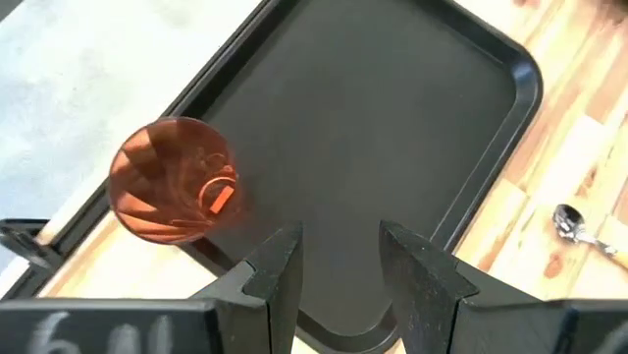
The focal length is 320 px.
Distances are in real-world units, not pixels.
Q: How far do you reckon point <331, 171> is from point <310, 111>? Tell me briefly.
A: About 8.1 centimetres.
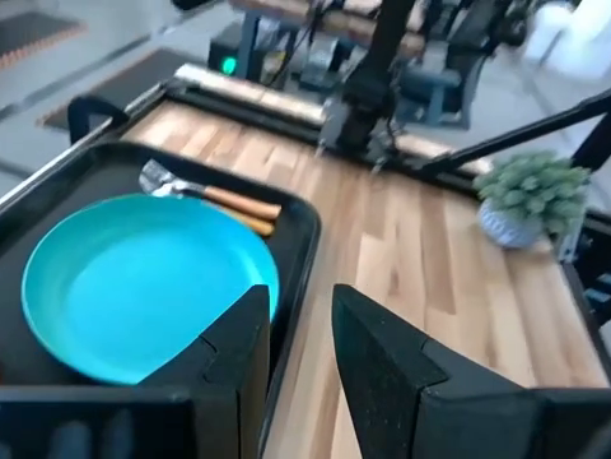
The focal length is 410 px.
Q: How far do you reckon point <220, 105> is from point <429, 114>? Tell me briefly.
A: About 147.0 centimetres.
